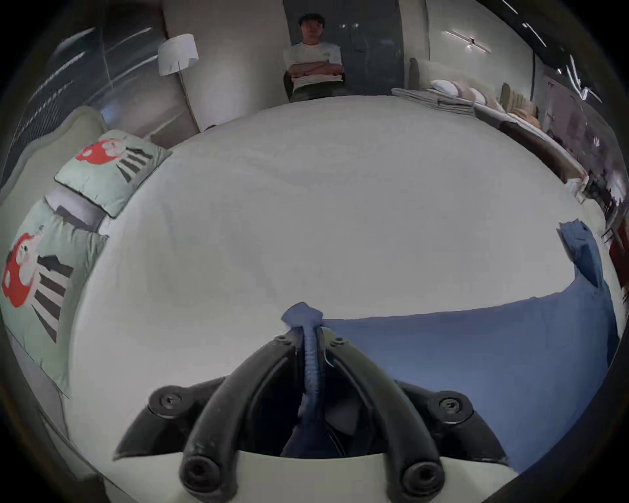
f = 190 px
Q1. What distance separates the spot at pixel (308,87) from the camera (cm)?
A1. The camera sees the spot at pixel (308,87) at a depth of 91.5 cm.

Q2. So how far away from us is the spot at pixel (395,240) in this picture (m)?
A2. The z-distance from the camera to the spot at pixel (395,240) is 0.156 m.

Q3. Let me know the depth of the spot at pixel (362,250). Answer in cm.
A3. The z-distance from the camera to the spot at pixel (362,250) is 15.4 cm.

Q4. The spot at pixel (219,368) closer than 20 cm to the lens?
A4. yes

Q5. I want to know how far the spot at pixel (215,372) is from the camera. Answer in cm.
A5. The distance between the lens and the spot at pixel (215,372) is 10.7 cm.

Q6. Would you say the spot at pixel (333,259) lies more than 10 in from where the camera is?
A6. no

